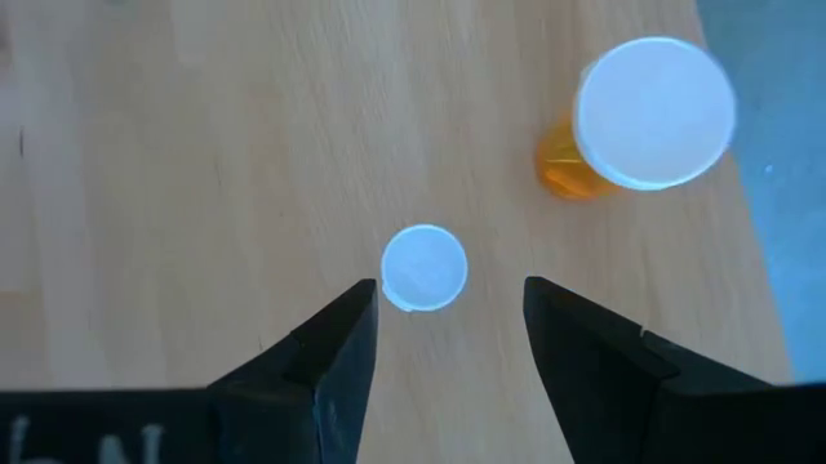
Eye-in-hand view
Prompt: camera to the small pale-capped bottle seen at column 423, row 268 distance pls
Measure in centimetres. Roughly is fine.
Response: 12 centimeters

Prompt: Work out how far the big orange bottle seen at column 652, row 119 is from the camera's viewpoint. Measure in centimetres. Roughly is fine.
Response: 12 centimeters

